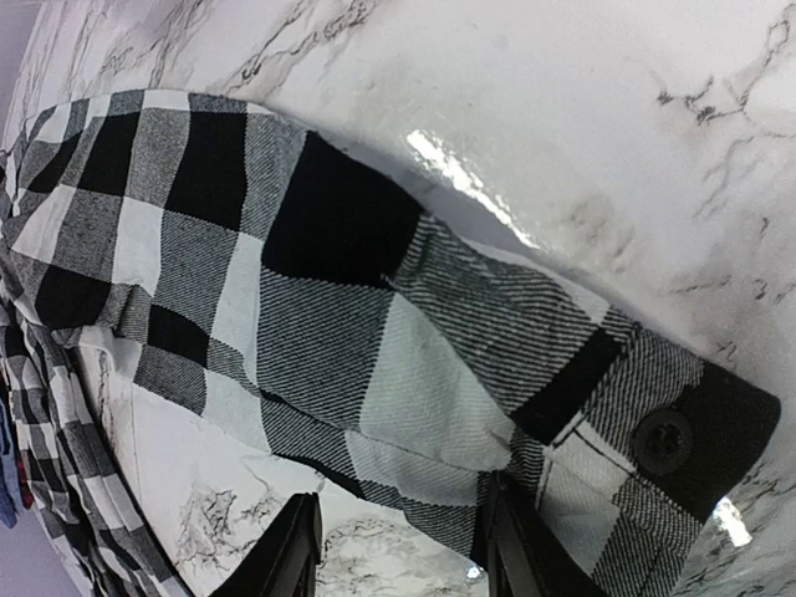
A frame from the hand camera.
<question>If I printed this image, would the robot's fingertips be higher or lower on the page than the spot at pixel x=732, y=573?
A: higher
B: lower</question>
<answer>A</answer>
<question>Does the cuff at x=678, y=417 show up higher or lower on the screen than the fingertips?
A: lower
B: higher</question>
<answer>B</answer>
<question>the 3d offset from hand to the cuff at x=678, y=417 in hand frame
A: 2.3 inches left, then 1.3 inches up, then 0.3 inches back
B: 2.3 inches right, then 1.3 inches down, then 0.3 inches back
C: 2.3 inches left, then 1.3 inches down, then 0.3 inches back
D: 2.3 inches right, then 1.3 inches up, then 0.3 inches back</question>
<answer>D</answer>
